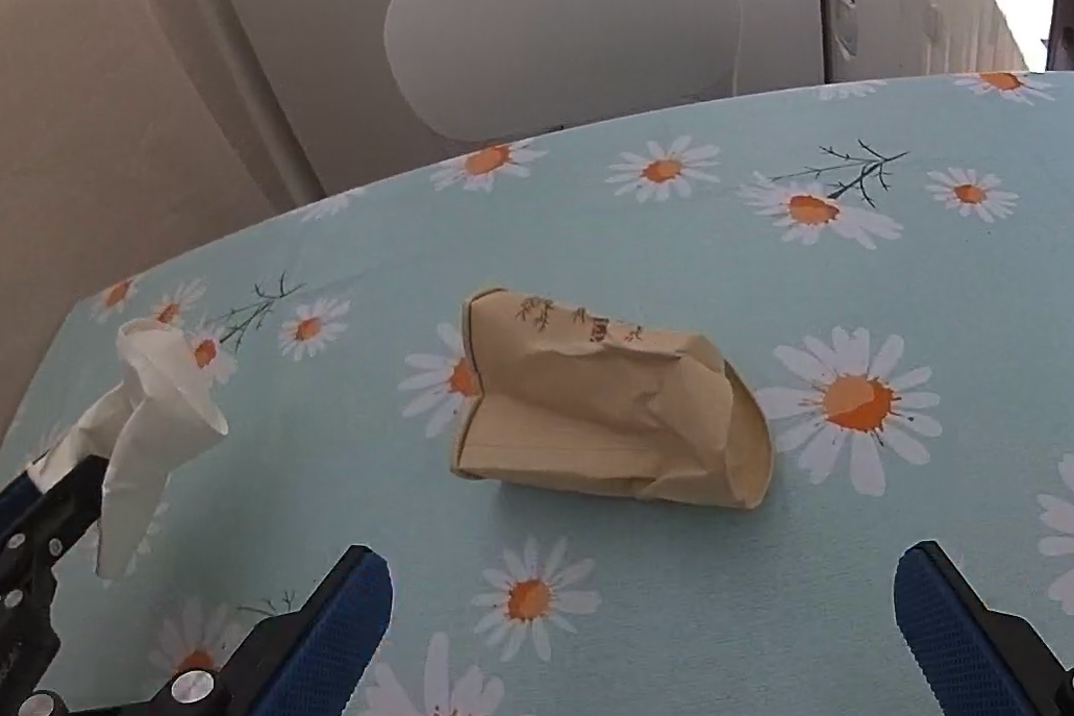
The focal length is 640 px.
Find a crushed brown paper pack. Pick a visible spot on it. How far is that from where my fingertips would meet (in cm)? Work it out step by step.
Where the fingertips would meet: pixel (637, 552), depth ≈ 12.9 cm
Crushed brown paper pack: pixel (585, 400), depth ≈ 16.4 cm
Forward = object depth - fingertip depth = 16.4 - 12.9 = 3.5 cm
Right of the fingertips ≈ -1.3 cm
Down from the fingertips ≈ -3.0 cm
Straight-line distance = sqrt(forward^2 + right^2 + down^2) = sqrt(3.5^2 + (-1.3)^2 + (-3.0)^2) = 4.8 cm
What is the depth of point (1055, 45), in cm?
76.2
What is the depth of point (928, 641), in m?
0.092
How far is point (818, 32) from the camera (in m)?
0.995
